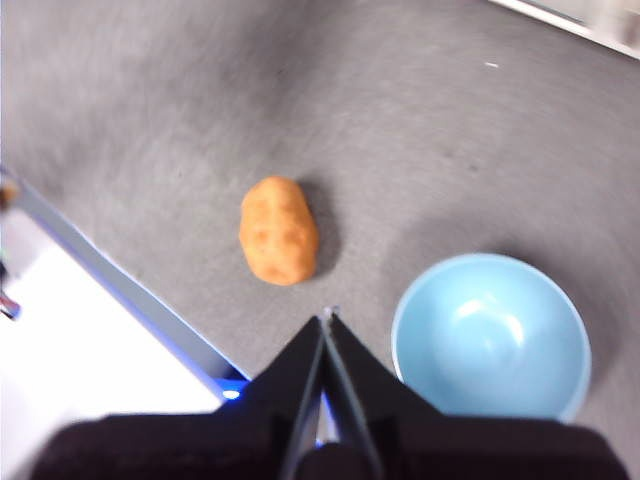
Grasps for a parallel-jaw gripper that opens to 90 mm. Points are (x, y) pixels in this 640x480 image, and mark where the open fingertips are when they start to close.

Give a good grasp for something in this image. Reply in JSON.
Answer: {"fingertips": [[241, 251], [326, 219]]}

